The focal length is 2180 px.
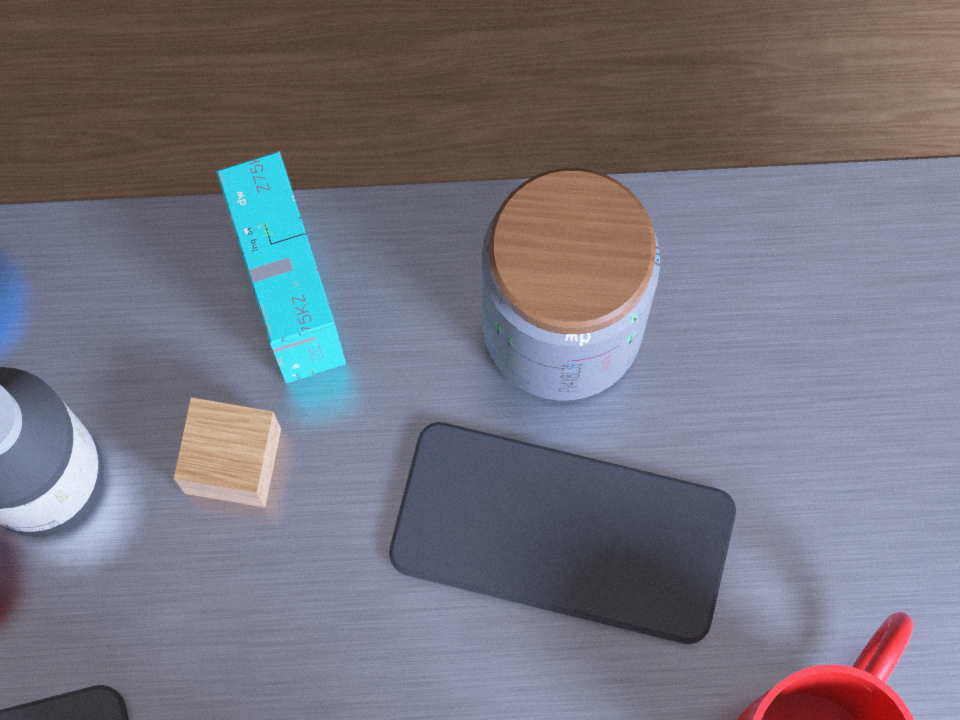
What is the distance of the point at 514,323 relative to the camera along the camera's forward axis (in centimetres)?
89.6

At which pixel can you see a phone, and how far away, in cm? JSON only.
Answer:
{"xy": [563, 532], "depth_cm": 97.5}

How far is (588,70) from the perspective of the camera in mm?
1711

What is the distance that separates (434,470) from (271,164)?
0.510 ft

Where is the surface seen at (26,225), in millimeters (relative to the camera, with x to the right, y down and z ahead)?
(-212, -63, 1019)

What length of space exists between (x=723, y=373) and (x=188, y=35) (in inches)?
32.99

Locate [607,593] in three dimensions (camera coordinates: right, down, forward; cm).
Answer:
(5.6, 10.3, 96.8)

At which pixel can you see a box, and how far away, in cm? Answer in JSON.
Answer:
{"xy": [281, 267], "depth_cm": 93.6}

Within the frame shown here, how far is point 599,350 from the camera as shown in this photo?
0.910 meters

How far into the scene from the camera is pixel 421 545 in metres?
0.974

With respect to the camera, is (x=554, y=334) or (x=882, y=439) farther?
(x=882, y=439)

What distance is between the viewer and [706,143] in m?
1.696

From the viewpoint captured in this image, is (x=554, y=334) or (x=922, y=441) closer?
(x=554, y=334)

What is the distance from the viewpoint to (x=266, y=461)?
96.5 cm

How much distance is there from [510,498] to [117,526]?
6.99 inches

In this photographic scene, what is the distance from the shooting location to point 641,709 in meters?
0.964

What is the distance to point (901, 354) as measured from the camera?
1002mm

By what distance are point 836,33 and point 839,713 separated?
0.871 metres

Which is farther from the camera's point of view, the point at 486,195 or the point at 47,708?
the point at 486,195
